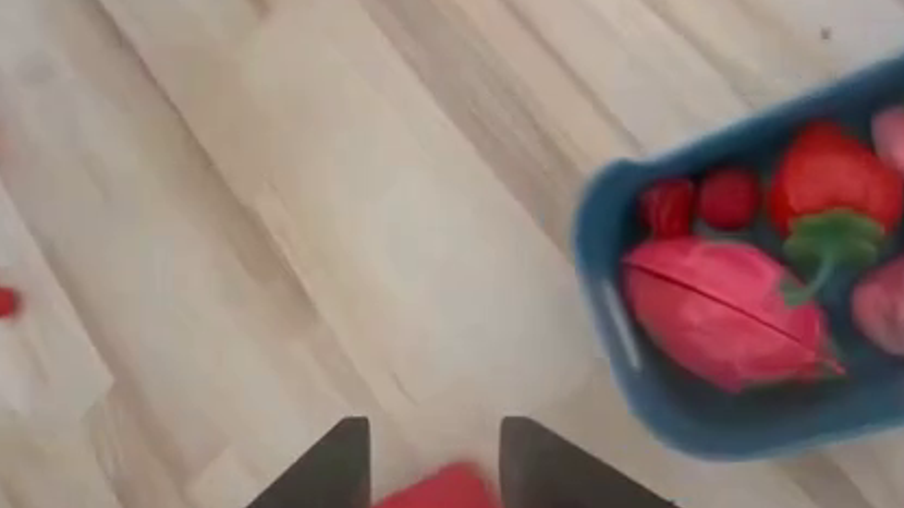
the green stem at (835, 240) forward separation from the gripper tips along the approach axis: 12 centimetres
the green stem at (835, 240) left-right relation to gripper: right
